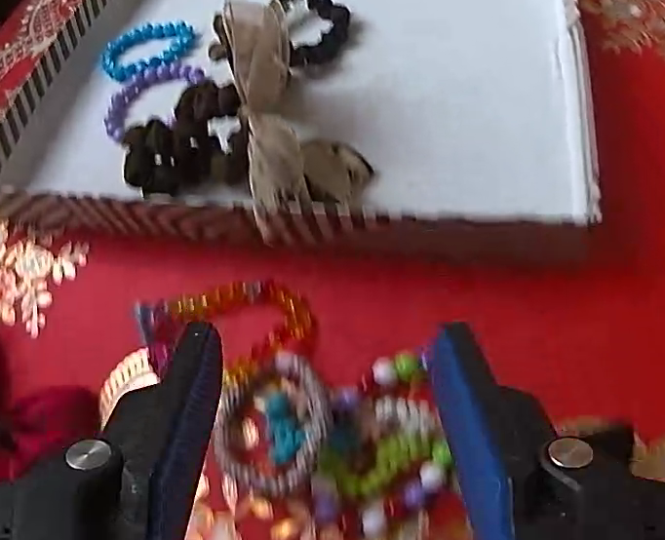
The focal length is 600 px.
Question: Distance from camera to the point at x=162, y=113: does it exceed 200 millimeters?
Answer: yes

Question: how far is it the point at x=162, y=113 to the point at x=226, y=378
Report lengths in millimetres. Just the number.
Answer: 181

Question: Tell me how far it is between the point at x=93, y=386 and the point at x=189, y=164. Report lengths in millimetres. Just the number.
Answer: 120

